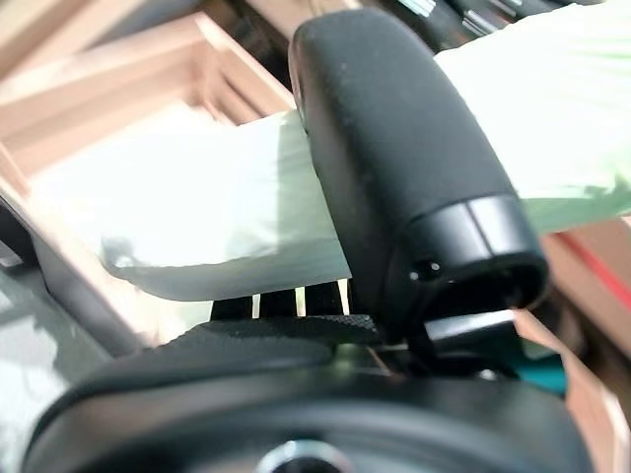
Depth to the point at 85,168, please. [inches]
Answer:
14.4 in.
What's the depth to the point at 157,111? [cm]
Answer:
42.9 cm.
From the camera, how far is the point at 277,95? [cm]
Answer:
35.8 cm.
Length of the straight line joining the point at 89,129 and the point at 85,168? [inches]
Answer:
2.0 in.
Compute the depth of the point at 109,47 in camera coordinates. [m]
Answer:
0.329 m.
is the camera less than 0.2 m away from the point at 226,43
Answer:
No.
